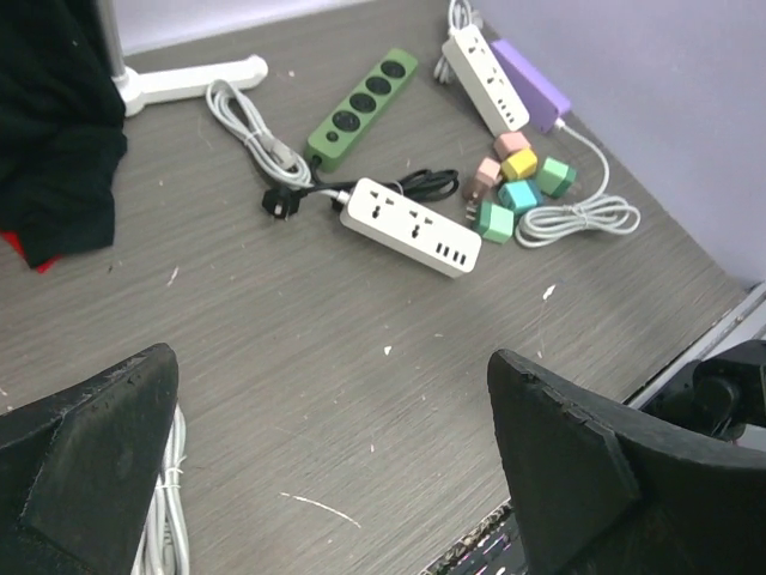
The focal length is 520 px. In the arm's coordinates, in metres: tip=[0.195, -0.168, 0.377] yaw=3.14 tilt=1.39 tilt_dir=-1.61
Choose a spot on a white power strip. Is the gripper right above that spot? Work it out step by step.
White power strip: pixel (380, 215)
Spot straight below the gripper: (250, 509)
Error right in the image ~ 0.111 m
Error up in the image ~ 0.291 m
Image right, in the arm's axes = (cos(yaw), sin(yaw)) = (cos(3.14), sin(3.14)) = (-1.000, 0.002)
Image up, in the arm's axes = (-sin(yaw), cos(yaw)) = (-0.002, -1.000)
Move = error right * image right + error up * image up = 0.111 * (-1.000, 0.002) + 0.291 * (-0.002, -1.000) = (-0.112, -0.291) m
Target = tip + move = (0.195, -0.168) + (-0.112, -0.291) = (0.083, -0.459) m
Length of the move = sqrt((-0.112)**2 + (-0.291)**2) = 0.312 m
Lined up (within 0.02 m)? 0.312 >= 0.02, so no
